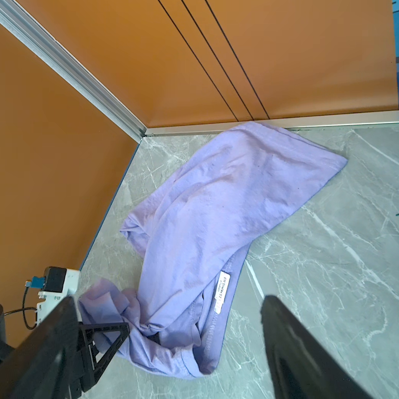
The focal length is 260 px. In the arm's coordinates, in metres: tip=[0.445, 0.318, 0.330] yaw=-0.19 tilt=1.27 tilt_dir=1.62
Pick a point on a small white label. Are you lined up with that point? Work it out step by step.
Small white label: at (223, 292)
Going straight down, the gripper lands at: (338, 371)
Gap right in the picture ≈ -0.122 m
Gap up in the picture ≈ 0.099 m
Picture right, in the arm's axes = (cos(yaw), sin(yaw)) = (cos(-0.19), sin(-0.19)) = (0.982, -0.189)
Picture up, in the arm's axes = (-sin(yaw), cos(yaw)) = (0.189, 0.982)
Move = gap right × picture right + gap up × picture up = -0.122 × (0.982, -0.189) + 0.099 × (0.189, 0.982) = (-0.101, 0.120) m
Target = tip + move = (0.445, 0.318) + (-0.101, 0.120) = (0.344, 0.438) m
Length of the move = √((-0.101)² + 0.120²) = 0.157 m
Lined up (within 0.02 m)? 0.157 ≥ 0.02, so no
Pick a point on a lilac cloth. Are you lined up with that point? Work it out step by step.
Lilac cloth: at (211, 213)
Going straight down, the gripper lands at: (338, 371)
Gap right in the picture ≈ -0.111 m
Gap up in the picture ≈ 0.210 m
Picture right, in the arm's axes = (cos(yaw), sin(yaw)) = (cos(-0.19), sin(-0.19)) = (0.982, -0.189)
Picture up, in the arm's axes = (-sin(yaw), cos(yaw)) = (0.189, 0.982)
Move = gap right × picture right + gap up × picture up = -0.111 × (0.982, -0.189) + 0.210 × (0.189, 0.982) = (-0.069, 0.227) m
Target = tip + move = (0.445, 0.318) + (-0.069, 0.227) = (0.376, 0.545) m
Length of the move = √((-0.069)² + 0.227²) = 0.237 m
Lined up (within 0.02 m)? 0.237 ≥ 0.02, so no
